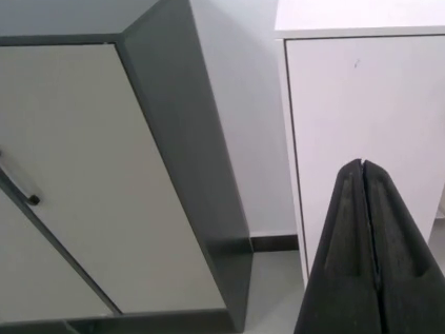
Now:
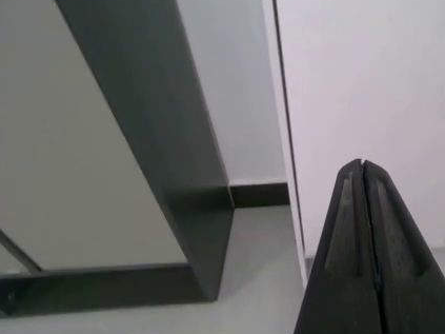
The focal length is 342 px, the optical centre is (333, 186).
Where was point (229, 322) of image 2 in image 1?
out of view
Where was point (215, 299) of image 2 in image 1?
[242, 331]
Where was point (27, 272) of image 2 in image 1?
[112, 315]
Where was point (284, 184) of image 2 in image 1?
[295, 235]
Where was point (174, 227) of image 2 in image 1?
[219, 286]
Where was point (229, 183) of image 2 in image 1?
[250, 235]
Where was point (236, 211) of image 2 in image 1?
[255, 256]
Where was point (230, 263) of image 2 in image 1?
[252, 301]
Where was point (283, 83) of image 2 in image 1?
[300, 209]
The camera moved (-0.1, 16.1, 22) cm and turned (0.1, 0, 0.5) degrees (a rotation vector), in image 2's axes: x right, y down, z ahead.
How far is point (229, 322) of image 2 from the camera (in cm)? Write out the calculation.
In image 1: out of view, so can't triangulate
Estimated depth: about 65.4 cm
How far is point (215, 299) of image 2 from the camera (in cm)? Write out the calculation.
In image 1: (242, 331)
Lens distortion: small
With the camera's turn undone = (242, 331) rotated by (-0.1, 0, -0.5) degrees = (243, 332)
Disparity in y = 332 - 299 = 33 px
Pixels from centre = 332 - 186 = 146 px
Depth = (focal length * move down - pixels from centre * move ahead) / disparity = (342 * 16.1 - 146 * 22) / 33 = (5506.2 - 3212) / 33 = 2294.2 / 33 = 69.5 cm
